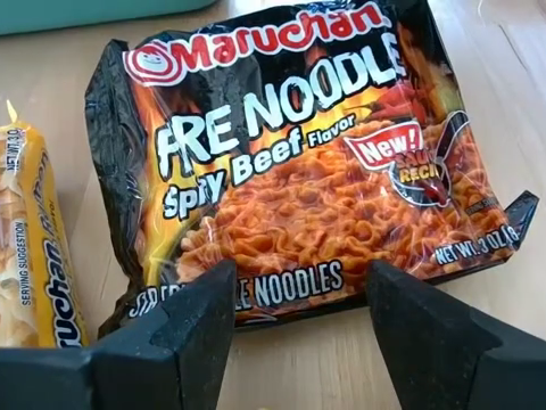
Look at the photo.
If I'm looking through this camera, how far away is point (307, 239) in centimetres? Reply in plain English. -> Roughly 11 centimetres from the viewpoint.
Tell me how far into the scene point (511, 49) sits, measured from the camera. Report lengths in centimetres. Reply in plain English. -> I'd say 19 centimetres.
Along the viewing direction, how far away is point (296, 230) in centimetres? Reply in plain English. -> Depth: 11 centimetres.
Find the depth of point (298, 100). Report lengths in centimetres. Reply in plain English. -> That's 13 centimetres.
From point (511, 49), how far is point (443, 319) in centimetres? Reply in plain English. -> Around 19 centimetres, point to point.
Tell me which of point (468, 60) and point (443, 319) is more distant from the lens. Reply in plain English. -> Point (468, 60) is deeper.
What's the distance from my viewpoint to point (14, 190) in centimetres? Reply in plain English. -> The depth is 11 centimetres.
